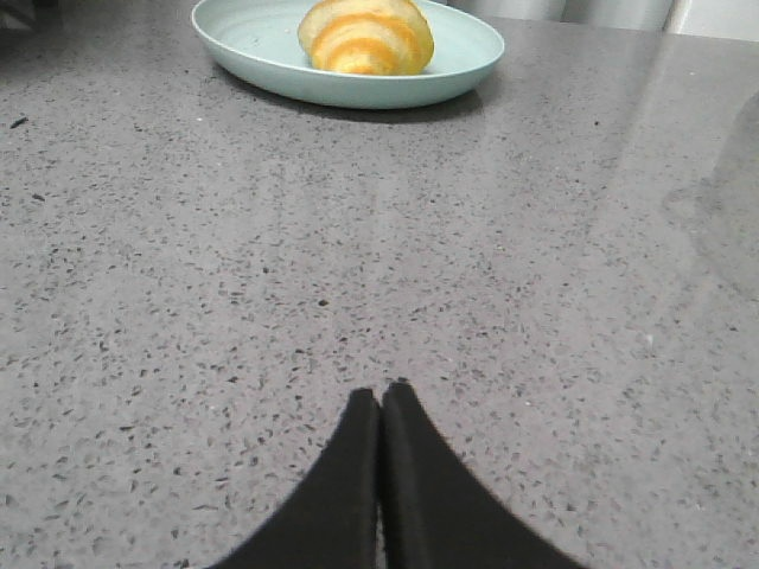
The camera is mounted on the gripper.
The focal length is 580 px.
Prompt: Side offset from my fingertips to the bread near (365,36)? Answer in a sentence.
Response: The lateral offset of the bread near (365,36) from the gripper fingertips is 0.3 inches left.

